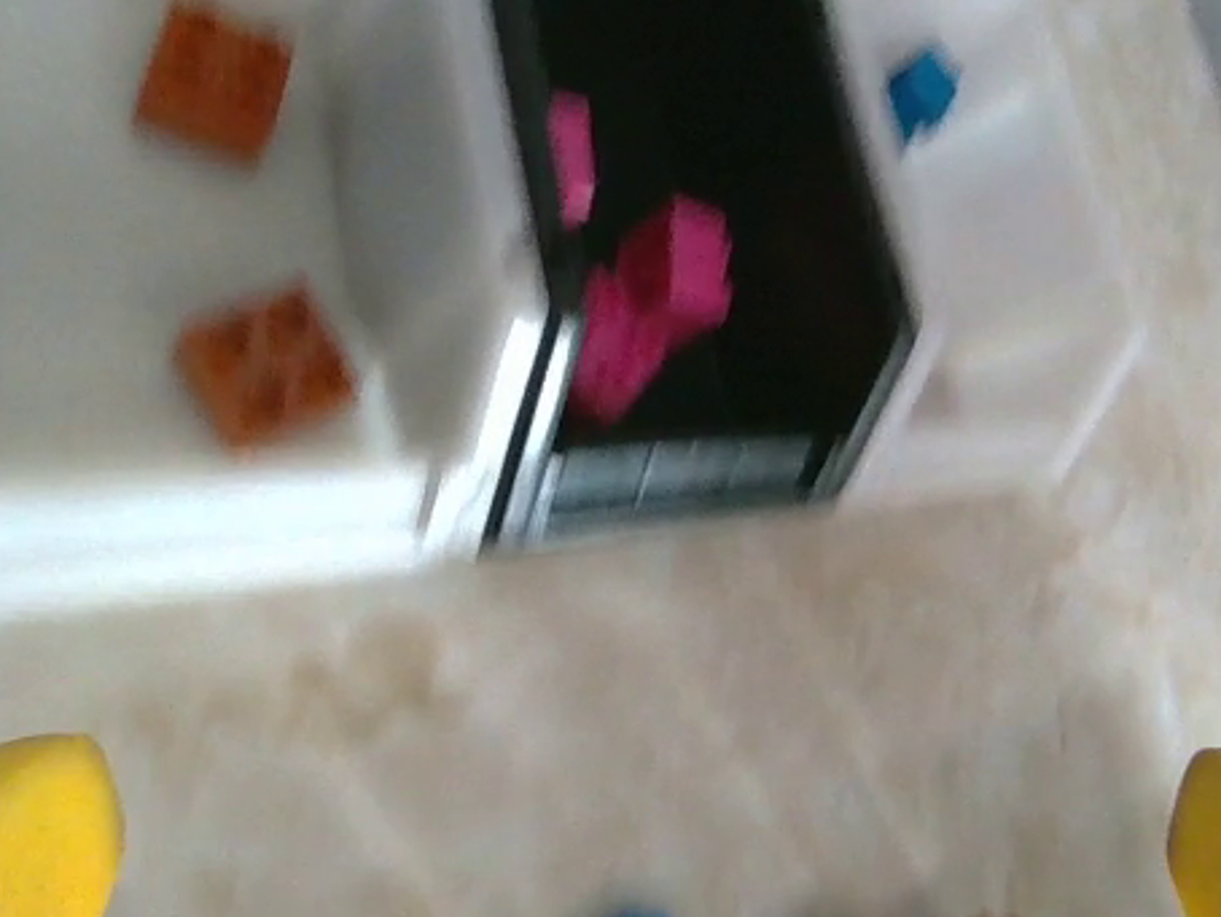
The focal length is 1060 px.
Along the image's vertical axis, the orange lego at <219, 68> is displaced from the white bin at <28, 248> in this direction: up.
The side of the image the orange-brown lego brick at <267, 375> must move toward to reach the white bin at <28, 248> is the left.
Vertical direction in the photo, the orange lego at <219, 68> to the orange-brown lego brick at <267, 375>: down.
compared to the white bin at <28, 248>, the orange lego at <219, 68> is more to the right in this shot.
